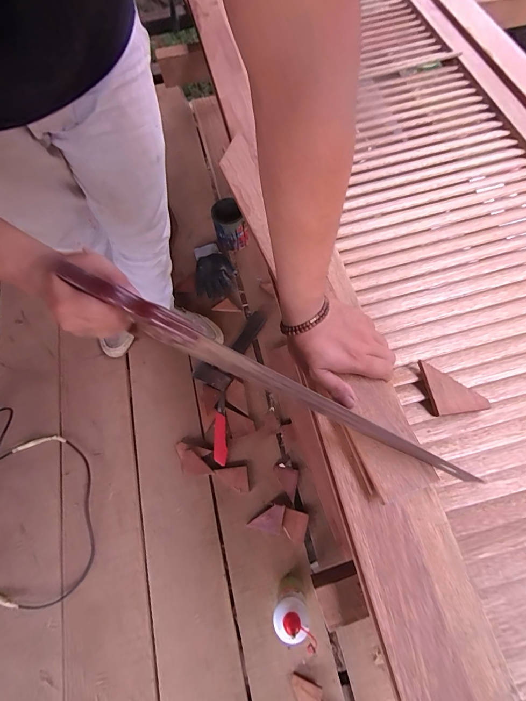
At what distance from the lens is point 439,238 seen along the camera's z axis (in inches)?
20.99

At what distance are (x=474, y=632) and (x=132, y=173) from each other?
730 mm

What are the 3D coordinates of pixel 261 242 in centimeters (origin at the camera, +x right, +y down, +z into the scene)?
(-0.2, -15.8, 49.7)

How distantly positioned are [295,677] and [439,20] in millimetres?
1383

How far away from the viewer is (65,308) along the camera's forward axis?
0.338m

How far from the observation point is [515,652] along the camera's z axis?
13.07 inches

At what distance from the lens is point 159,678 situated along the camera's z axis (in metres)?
0.697

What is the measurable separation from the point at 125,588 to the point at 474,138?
1.174 m

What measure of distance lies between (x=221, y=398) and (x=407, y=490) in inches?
25.31

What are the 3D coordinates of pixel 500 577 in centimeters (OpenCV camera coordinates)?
(25.2, 24.0, 35.8)

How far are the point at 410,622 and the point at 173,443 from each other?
0.692 metres

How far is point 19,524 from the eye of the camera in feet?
2.779

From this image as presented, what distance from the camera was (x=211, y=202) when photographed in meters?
1.244

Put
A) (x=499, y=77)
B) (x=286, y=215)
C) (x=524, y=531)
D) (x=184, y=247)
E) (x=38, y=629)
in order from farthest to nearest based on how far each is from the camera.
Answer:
(x=184, y=247)
(x=38, y=629)
(x=499, y=77)
(x=524, y=531)
(x=286, y=215)

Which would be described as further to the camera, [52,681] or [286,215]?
[52,681]

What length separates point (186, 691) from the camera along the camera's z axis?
2.241 ft

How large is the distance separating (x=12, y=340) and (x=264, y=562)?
0.993 metres

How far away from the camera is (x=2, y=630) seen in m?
0.738

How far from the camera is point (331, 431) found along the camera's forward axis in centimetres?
40.6

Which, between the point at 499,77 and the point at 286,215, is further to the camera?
the point at 499,77

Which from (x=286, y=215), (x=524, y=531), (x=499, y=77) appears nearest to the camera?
(x=286, y=215)

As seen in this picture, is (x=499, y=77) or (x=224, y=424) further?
(x=224, y=424)

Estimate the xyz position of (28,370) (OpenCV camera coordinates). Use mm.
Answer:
(-705, 61, 1019)
